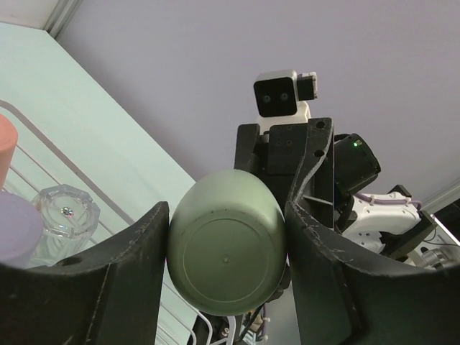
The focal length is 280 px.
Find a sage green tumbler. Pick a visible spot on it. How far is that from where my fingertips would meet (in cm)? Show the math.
Where the fingertips would meet: pixel (228, 208), depth ≈ 14.9 cm
Sage green tumbler: pixel (226, 258), depth ≈ 11.7 cm
Forward = object depth − fingertip depth = 11.7 − 14.9 = -3.2 cm
Right of the fingertips ≈ -0.1 cm
Down from the fingertips ≈ 1.7 cm
Distance = √(forward² + right² + down²) = √((-3.2)² + (-0.1)² + 1.7²) = 3.6 cm
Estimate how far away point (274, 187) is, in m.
0.262
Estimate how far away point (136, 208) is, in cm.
53.9
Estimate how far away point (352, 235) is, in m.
0.472
